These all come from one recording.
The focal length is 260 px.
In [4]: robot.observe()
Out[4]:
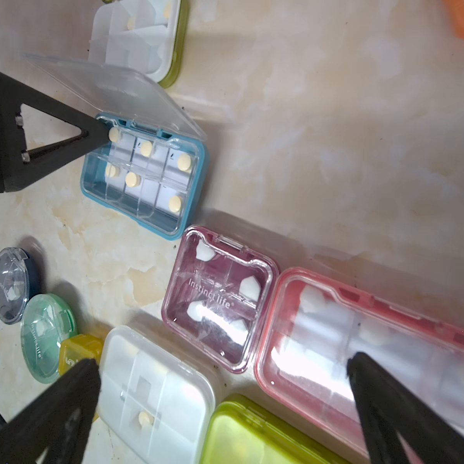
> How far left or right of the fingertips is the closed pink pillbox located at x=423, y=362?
right: 98 mm
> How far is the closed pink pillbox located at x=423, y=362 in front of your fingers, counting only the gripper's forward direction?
25 mm
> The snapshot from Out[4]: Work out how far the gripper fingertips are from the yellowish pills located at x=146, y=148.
159 mm
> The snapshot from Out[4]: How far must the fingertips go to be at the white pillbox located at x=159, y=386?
108 mm
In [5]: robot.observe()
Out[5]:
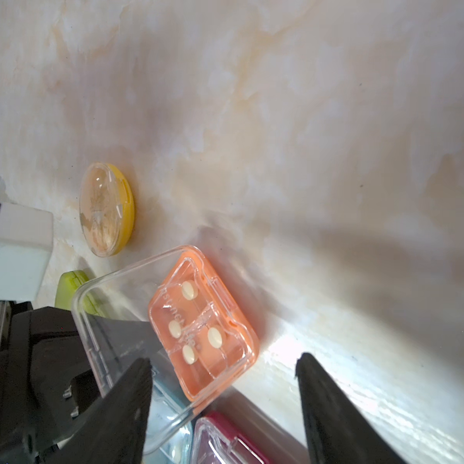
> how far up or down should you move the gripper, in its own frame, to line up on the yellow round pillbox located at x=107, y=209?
up: 2 mm
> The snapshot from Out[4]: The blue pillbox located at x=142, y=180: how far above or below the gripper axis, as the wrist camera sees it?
up: 27 mm
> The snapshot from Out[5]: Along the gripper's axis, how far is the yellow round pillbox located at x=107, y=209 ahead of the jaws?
137 mm
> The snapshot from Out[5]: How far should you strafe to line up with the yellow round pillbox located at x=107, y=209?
left: 100 mm
